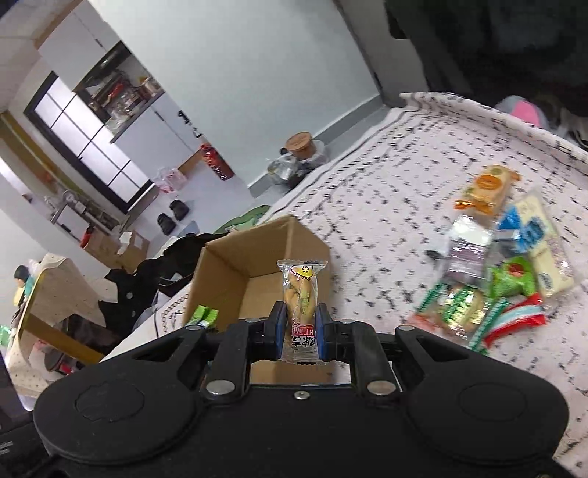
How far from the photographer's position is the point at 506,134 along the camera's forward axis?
28.9cm

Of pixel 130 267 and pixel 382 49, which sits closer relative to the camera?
pixel 382 49

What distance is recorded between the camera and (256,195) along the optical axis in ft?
4.855

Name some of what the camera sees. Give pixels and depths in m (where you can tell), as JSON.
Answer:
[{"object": "patterned cloth", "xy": [386, 191], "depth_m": 0.374}, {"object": "green packet", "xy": [204, 315]}]

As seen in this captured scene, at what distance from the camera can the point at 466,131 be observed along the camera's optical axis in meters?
0.347

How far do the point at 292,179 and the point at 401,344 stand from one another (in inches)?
49.78

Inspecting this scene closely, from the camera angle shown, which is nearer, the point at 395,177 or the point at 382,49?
the point at 395,177

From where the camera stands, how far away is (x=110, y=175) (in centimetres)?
252.7

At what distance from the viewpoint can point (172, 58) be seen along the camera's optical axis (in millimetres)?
931

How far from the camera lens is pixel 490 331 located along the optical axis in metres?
0.201

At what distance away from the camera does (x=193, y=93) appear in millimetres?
1079

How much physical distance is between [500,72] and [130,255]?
82.46 inches

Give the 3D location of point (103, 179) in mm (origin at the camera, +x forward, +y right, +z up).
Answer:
(2524, -2307, 719)

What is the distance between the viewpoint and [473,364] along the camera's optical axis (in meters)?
0.058

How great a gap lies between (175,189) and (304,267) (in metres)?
2.412

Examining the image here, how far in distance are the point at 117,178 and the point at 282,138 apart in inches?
93.25

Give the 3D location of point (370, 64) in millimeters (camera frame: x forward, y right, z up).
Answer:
(1227, 370, 957)

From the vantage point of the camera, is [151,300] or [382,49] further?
[151,300]
